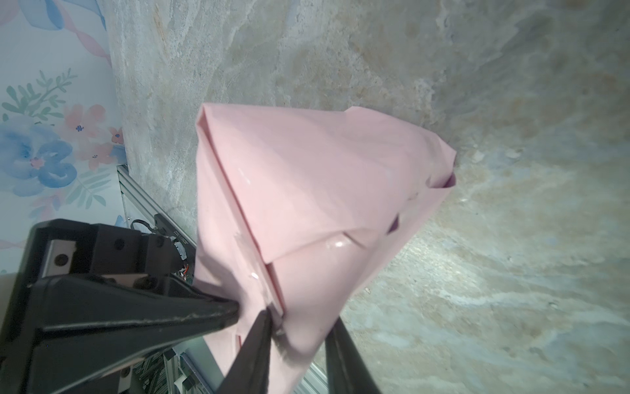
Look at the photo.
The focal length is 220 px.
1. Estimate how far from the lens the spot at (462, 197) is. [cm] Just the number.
15.0
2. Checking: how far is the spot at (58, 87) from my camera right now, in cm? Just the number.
43.5
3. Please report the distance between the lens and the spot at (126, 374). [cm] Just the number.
13.9
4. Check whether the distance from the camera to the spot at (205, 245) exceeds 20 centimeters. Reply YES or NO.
NO
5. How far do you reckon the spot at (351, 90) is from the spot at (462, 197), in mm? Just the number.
109
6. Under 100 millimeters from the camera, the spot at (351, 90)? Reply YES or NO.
NO
